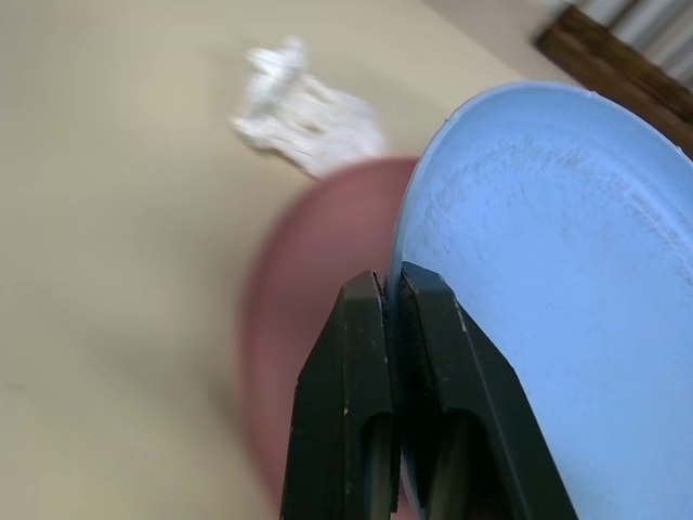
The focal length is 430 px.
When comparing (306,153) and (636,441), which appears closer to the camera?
(636,441)

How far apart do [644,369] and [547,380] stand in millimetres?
48

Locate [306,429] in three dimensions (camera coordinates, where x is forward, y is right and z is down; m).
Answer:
(0.060, -0.005, 0.024)

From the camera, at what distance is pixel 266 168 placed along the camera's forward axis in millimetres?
198

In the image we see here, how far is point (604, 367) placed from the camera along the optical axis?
13.7 cm

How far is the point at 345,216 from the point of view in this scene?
19.9 centimetres

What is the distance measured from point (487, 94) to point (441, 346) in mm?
98

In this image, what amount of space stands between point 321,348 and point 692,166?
0.181 m

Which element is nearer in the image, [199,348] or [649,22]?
[199,348]

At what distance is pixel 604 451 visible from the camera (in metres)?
0.124

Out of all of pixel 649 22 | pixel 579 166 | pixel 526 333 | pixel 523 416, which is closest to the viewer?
pixel 523 416

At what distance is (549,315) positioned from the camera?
13.5 cm

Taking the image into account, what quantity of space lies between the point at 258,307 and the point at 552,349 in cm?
9.8

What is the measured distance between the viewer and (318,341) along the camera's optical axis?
0.237 feet

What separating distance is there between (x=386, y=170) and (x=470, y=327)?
0.545 feet

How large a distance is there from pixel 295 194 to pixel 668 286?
16.0 cm

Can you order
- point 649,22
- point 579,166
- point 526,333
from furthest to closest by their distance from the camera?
point 649,22, point 579,166, point 526,333

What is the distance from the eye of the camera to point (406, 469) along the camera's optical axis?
71 millimetres

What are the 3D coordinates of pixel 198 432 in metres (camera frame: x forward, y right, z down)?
(0.128, -0.043, 0.053)

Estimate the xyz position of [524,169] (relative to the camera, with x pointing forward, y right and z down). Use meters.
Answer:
(0.152, 0.066, -0.032)

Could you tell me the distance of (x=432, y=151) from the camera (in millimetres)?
118

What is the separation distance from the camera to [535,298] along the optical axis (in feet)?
0.445

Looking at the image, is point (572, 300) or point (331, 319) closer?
point (331, 319)
